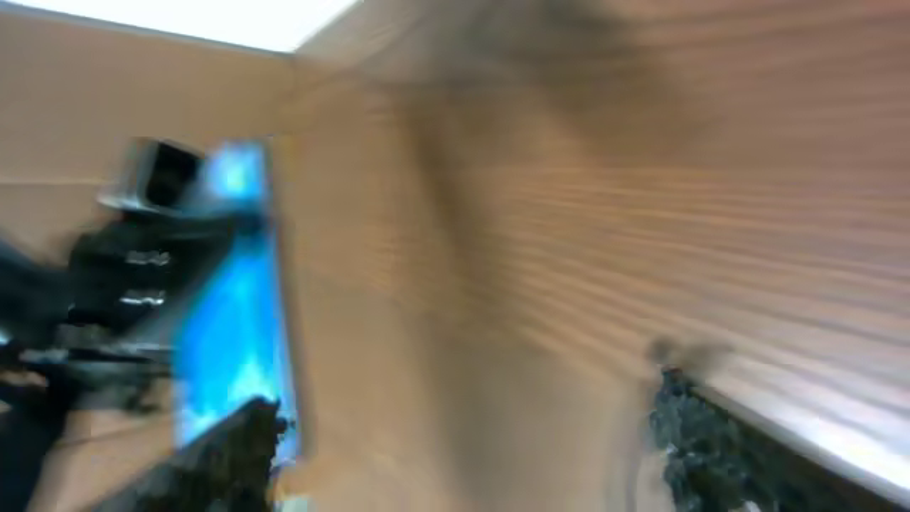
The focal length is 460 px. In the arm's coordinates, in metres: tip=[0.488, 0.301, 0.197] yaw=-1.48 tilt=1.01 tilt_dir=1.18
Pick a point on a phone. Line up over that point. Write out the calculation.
Phone: at (233, 327)
Going straight down, the gripper lands at: (808, 325)
Gap right in the picture ≈ -0.165 m
Gap up in the picture ≈ -0.004 m
Picture right, in the arm's axes = (cos(yaw), sin(yaw)) = (cos(-1.48), sin(-1.48)) = (0.091, -0.996)
Picture up, in the arm's axes = (-sin(yaw), cos(yaw)) = (0.996, 0.091)
Move = gap right · picture right + gap up · picture up = -0.165 · (0.091, -0.996) + (-0.004) · (0.996, 0.091) = (-0.019, 0.164) m
New position = tip + move = (0.488, 0.301) + (-0.019, 0.164) = (0.469, 0.465) m
Length of the move = √((-0.019)² + 0.164²) = 0.165 m
Lined up before the move (within 0.02 m)? 0.165 ≥ 0.02, so no
